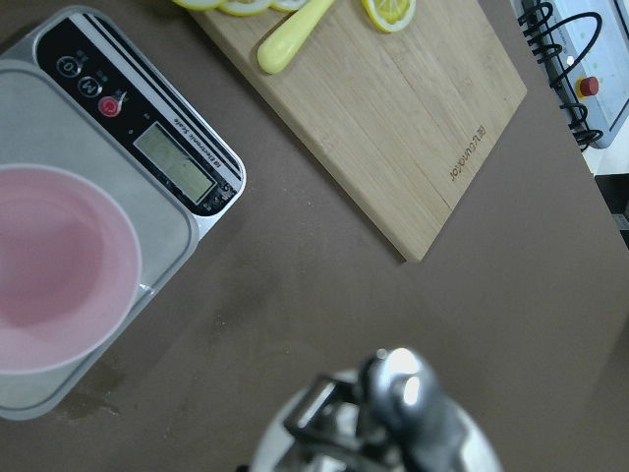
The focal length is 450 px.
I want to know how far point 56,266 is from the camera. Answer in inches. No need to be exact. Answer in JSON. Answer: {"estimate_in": 9}
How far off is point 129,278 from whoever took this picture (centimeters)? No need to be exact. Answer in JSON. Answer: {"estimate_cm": 19}
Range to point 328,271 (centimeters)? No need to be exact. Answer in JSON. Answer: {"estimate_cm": 38}
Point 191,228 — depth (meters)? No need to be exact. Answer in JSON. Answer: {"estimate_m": 0.28}
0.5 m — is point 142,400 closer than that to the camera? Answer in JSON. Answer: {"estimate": true}
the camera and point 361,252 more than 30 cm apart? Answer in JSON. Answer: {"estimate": true}
